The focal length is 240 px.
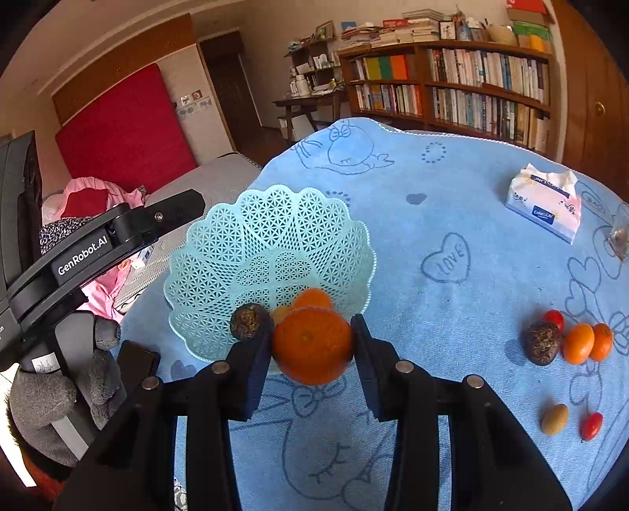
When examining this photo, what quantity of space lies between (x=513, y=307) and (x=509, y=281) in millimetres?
34

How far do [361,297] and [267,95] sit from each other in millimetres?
4720

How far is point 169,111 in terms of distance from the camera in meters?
2.27

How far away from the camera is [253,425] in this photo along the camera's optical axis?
0.544ft

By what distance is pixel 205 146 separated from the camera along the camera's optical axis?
296.8cm

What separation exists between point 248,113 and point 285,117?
8.353ft

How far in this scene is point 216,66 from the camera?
356.5cm

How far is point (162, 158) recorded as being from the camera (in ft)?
8.15

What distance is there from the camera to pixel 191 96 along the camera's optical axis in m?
2.53

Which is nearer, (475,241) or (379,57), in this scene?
(475,241)

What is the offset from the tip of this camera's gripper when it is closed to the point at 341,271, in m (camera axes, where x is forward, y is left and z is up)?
(0.122, -0.029, 0.023)

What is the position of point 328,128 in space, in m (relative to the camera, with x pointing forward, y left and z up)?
(0.392, -0.029, 0.237)

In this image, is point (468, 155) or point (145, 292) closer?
point (145, 292)

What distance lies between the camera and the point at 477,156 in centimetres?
35.6

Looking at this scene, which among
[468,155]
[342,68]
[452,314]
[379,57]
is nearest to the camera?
[452,314]

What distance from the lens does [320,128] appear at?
2805 millimetres

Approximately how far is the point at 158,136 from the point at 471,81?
3249mm

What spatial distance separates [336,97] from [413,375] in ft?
7.07

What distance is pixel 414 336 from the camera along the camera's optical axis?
0.20 meters

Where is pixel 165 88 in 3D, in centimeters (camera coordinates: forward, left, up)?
(206.6, 186.9, 216.8)

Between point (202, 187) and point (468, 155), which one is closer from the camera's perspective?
point (468, 155)

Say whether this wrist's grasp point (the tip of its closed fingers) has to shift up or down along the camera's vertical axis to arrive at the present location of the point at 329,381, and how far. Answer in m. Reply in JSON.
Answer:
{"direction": "down", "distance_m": 0.020}

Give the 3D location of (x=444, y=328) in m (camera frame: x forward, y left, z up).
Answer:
(0.192, -0.121, -0.063)

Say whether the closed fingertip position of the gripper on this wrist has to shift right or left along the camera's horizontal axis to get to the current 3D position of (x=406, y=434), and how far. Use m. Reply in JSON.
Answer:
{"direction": "right", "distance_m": 0.022}

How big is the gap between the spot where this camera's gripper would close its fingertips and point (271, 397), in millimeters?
106

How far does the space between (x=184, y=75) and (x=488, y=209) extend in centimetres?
377.2

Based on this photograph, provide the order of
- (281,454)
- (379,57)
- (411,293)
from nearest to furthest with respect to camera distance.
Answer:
1. (281,454)
2. (411,293)
3. (379,57)
